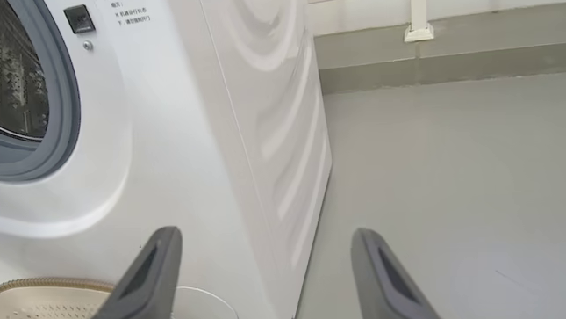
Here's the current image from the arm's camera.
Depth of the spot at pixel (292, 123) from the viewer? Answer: 602 millimeters
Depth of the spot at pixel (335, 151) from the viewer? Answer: 928 millimeters
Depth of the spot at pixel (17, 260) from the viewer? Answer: 574 millimeters
